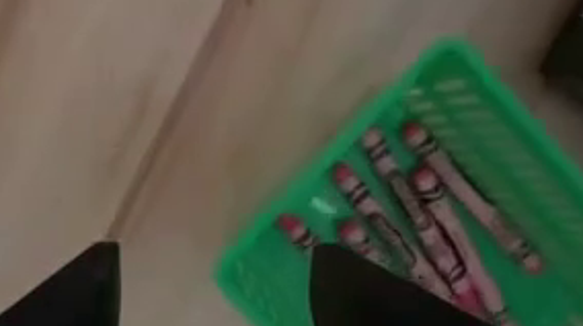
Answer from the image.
Please report the distance between the lens and pixel (485, 261). A rough figure will do. Answer: 30cm
Please report the distance between the lens and pixel (245, 142). A rough figure will do. Answer: 27cm
Please report the distance between the lens and pixel (430, 115). A rough figure will do. Answer: 27cm
Please report the distance between the lens and pixel (189, 312). A rough figure will do. Answer: 27cm
